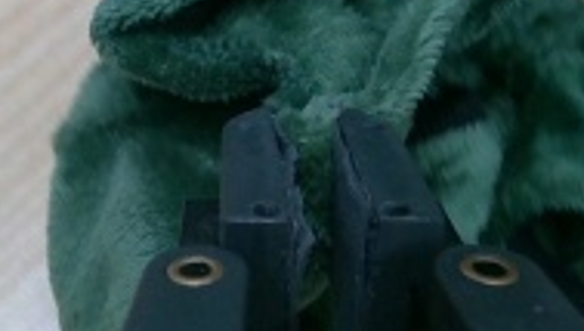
is the camera less than 6 inches away from the spot at pixel column 434, row 289 Answer: yes
How far away does the spot at pixel column 434, row 273 sit from the point where this was shot (inches)? Digits only. Answer: 2.8
Looking at this photo, what's the depth of the spot at pixel column 220, row 292 (inches)? Digits only. Answer: 2.7
Calculate the distance from the spot at pixel column 220, row 292 to the spot at pixel column 344, row 41. [inches] Digits only. Answer: 2.2
I need the actual distance from the spot at pixel column 434, row 289 to the spot at pixel column 134, row 17, not the on-screen one. [inches] Digits only. Answer: 2.7
How far is the spot at pixel column 335, row 72 from where the picture was taken (inches)? Digits only. Answer: 4.3
Is the spot at pixel column 344, row 41 nearer to the camera than the spot at pixel column 409, row 196, or the other way round? Answer: spot at pixel column 409, row 196
